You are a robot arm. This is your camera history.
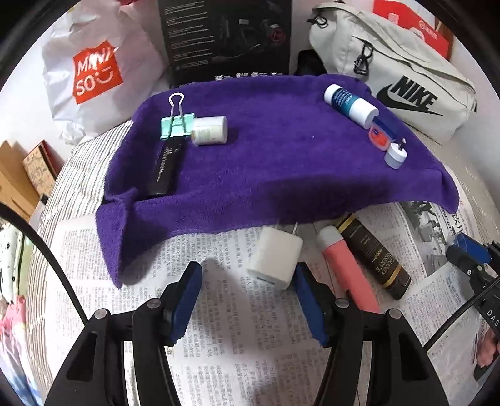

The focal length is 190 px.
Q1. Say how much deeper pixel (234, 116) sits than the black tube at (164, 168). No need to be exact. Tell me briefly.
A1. 6cm farther.

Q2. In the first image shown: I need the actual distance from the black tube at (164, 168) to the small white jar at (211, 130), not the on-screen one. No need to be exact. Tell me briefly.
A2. Somewhere around 6cm.

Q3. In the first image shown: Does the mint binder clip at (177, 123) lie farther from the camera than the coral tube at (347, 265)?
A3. yep

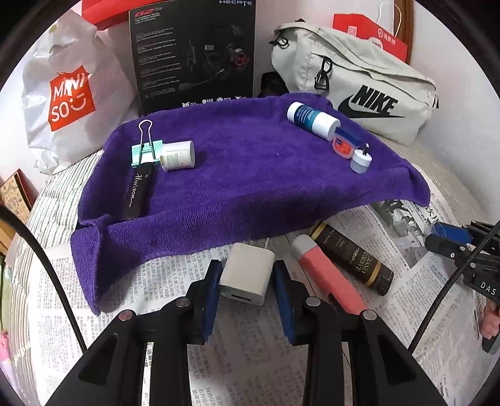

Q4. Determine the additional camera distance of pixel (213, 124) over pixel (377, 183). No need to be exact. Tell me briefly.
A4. by 11cm

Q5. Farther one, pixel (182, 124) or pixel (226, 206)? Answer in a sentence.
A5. It would be pixel (182, 124).

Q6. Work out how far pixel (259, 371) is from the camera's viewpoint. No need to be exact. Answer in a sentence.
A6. It's 8cm away.

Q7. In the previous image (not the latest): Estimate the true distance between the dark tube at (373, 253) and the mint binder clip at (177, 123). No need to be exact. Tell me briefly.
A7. Around 23cm, point to point.

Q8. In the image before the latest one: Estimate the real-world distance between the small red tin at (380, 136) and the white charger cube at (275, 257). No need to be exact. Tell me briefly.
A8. Roughly 19cm.

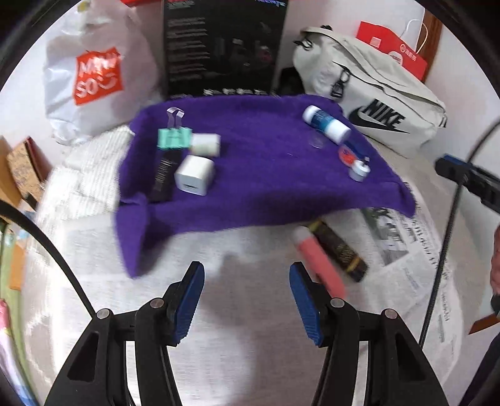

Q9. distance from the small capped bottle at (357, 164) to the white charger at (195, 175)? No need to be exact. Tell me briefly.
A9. approx 20cm

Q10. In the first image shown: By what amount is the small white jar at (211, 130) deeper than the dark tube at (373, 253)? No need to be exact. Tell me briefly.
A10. About 5cm.

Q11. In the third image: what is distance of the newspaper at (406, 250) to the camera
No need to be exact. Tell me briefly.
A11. Approximately 18cm.

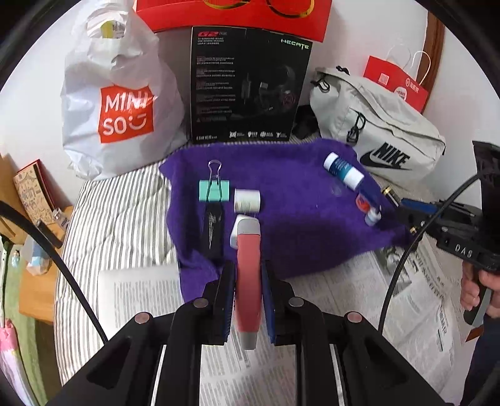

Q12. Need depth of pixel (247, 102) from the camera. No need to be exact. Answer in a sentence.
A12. It's about 31cm away.

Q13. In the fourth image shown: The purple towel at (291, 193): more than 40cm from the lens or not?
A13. nope

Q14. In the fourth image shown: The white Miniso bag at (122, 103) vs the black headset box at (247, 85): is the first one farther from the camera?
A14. nope

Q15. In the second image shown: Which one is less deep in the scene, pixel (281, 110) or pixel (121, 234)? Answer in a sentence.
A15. Pixel (121, 234) is closer.

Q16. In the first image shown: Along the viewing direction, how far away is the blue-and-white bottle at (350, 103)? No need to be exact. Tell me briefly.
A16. 19cm, roughly.

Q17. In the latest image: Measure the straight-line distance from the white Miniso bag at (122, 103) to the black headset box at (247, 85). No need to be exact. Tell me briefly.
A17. 21cm or so.

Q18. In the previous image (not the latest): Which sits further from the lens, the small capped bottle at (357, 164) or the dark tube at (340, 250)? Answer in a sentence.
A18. The small capped bottle, it's more distant.

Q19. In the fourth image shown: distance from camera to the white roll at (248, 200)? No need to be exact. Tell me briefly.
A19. Roughly 23cm from the viewpoint.

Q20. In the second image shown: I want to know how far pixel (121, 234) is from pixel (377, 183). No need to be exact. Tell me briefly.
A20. roughly 21cm

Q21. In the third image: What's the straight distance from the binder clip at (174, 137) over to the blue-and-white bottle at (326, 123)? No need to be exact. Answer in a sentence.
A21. It's about 23cm.

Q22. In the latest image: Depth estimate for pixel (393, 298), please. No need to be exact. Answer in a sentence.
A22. That's 19cm.

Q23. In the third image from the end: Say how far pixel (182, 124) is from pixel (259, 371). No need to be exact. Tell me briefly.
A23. 29cm

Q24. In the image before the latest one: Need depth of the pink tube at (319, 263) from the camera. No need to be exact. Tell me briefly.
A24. 16cm.

